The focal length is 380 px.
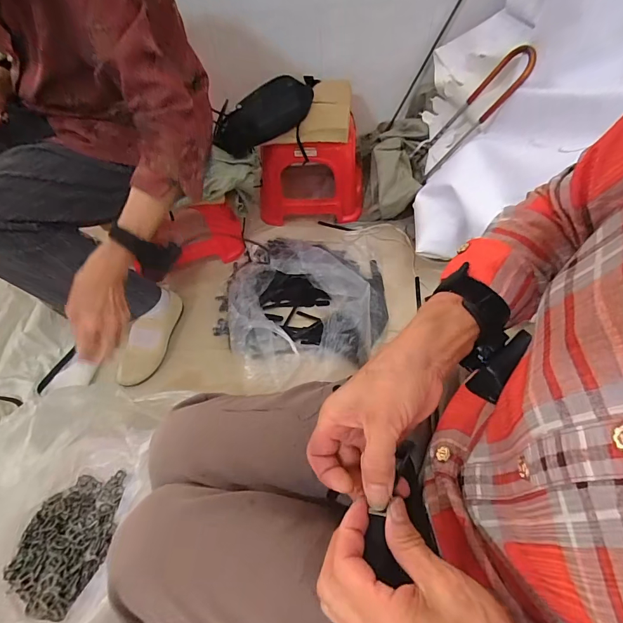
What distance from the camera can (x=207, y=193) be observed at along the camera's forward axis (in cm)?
83.8

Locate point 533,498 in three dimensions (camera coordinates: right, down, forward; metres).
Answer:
(0.127, 0.106, 0.219)

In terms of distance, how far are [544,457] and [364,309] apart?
60.0 cm

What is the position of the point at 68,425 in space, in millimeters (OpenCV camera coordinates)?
(-382, 178, 604)

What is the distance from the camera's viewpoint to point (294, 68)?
4.224 feet

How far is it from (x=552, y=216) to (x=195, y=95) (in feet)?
2.275

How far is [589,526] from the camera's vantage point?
171 mm

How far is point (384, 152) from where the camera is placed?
1.112m

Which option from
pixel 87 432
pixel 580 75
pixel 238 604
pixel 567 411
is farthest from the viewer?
pixel 580 75

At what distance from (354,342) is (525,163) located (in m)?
0.585

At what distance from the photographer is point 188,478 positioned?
0.338 m

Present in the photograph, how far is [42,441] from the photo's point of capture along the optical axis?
0.568 m

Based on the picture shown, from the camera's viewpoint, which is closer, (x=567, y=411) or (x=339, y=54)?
(x=567, y=411)

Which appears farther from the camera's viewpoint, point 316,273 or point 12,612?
point 316,273

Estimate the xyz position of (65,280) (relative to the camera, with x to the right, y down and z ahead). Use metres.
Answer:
(-0.469, -0.061, 0.721)

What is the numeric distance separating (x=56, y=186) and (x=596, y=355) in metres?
0.786

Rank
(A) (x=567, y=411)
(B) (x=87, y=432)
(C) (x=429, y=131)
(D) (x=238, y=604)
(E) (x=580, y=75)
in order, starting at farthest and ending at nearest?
(C) (x=429, y=131) → (E) (x=580, y=75) → (B) (x=87, y=432) → (D) (x=238, y=604) → (A) (x=567, y=411)

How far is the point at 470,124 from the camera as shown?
1.045m

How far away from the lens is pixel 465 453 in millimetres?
313

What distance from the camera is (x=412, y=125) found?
3.761ft

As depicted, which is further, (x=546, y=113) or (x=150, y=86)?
(x=546, y=113)

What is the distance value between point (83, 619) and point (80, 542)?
10.2 cm

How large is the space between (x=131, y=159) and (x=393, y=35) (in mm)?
902
